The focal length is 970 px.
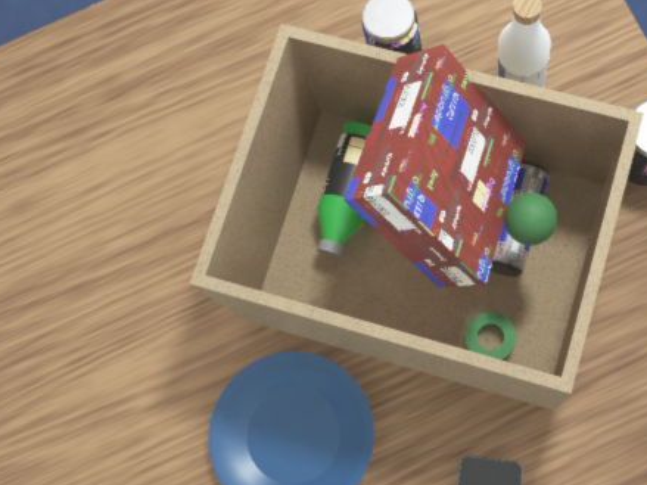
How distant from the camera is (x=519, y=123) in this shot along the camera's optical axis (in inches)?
42.64

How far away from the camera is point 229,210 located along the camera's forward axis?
102.9cm

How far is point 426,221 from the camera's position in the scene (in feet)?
3.094

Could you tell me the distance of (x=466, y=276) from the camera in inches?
39.47

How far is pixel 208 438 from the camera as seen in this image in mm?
1173

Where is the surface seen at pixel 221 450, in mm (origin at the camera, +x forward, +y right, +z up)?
(1171, -120, -248)

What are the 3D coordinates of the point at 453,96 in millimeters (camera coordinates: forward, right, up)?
(995, 134, 150)

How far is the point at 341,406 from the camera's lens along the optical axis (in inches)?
45.95

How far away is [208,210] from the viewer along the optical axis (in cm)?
126.5

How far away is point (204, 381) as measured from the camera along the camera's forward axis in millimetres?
1211

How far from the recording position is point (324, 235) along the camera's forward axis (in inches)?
46.66
